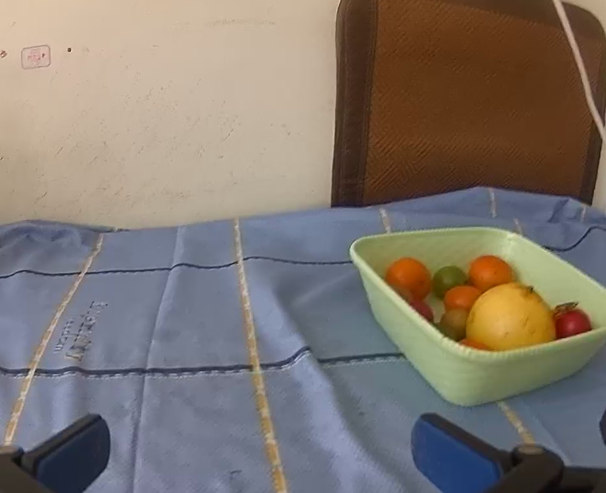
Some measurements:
1. What's the spatial distance between the surface at <336, 339> and the surface at <56, 264> (m)?
0.31
2. In terms of distance to the camera, which is greater: the surface at <482, 354> or the surface at <56, 264>?
surface at <56, 264>
3. The surface at <381, 301> or the surface at <544, 230>, farther from camera?
surface at <544, 230>
